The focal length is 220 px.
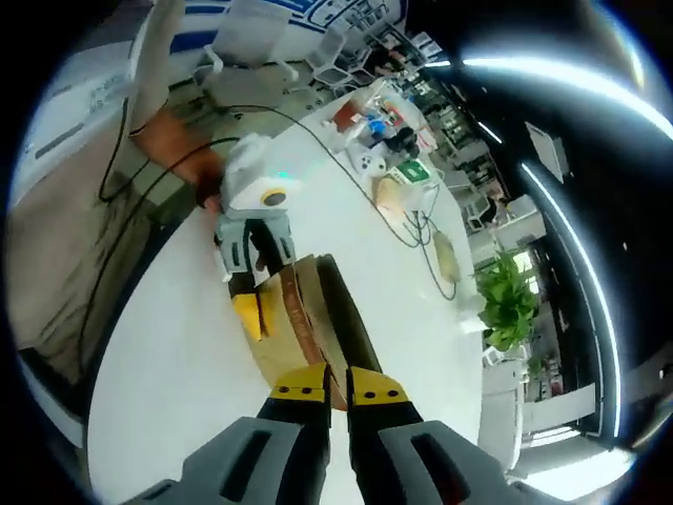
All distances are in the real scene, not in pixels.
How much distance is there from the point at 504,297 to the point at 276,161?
2.355 ft

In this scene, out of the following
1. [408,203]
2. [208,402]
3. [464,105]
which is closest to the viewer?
[208,402]

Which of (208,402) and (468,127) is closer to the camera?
(208,402)

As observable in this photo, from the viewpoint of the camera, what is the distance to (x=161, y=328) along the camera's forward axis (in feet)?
0.571

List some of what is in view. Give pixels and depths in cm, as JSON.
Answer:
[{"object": "green plant", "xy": [505, 299], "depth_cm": 57.8}, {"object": "box", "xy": [315, 327], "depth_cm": 14.9}]

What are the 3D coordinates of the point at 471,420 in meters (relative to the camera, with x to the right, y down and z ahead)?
(0.491, 0.633, 0.604)

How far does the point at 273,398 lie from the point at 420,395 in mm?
499

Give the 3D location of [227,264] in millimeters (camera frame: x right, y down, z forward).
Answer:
(-118, 5, 198)

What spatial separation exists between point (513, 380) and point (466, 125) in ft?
18.780

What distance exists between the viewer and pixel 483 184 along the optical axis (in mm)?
4747

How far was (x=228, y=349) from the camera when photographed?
225 mm

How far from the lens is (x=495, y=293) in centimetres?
56.6

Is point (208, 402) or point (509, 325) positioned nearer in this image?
point (208, 402)

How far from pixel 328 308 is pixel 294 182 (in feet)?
0.416

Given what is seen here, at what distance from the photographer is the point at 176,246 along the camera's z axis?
0.218 metres

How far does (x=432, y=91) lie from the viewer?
4.208m

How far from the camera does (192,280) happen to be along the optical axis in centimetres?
22.3

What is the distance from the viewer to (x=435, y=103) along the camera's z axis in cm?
443.7
